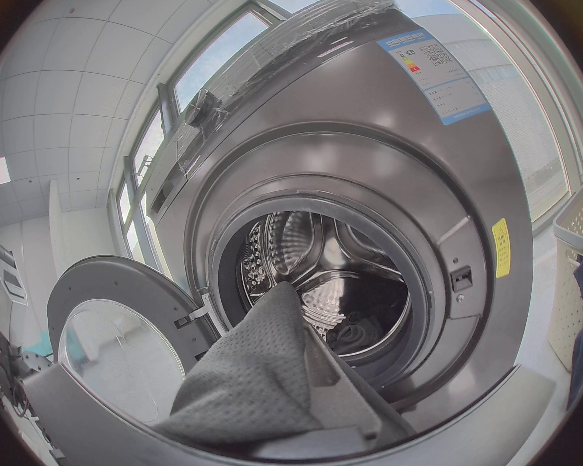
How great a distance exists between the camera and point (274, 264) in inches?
22.20

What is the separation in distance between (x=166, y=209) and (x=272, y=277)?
395mm

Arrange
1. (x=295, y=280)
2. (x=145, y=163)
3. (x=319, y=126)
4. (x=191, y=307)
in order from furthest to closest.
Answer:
(x=145, y=163)
(x=295, y=280)
(x=191, y=307)
(x=319, y=126)

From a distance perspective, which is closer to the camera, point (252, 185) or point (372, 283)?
point (252, 185)

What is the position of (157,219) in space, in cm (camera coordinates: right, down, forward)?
(-30.3, -3.2, 31.0)

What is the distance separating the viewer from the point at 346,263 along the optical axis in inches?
17.39

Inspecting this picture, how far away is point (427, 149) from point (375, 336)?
298 mm

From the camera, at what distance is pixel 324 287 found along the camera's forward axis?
497mm

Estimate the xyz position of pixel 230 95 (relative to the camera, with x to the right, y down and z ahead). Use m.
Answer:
(-0.075, -0.172, 0.164)

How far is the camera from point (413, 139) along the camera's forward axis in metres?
0.108

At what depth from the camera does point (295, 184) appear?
0.169m

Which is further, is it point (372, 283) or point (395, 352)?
point (372, 283)

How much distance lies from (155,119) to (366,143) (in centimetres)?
259.4

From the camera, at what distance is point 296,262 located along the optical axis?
0.522 m

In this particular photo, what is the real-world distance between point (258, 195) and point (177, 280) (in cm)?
29.0

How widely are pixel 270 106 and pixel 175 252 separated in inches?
12.27

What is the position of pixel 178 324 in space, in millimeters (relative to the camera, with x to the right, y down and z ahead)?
(-205, 166, 240)

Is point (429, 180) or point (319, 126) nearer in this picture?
point (429, 180)

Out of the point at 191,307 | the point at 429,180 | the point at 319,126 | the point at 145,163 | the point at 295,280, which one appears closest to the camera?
the point at 429,180

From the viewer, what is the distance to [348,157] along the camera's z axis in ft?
0.456

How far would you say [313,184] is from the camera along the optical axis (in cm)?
16.0

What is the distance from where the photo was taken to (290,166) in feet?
0.550

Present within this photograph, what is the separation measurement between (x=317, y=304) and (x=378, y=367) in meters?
0.342
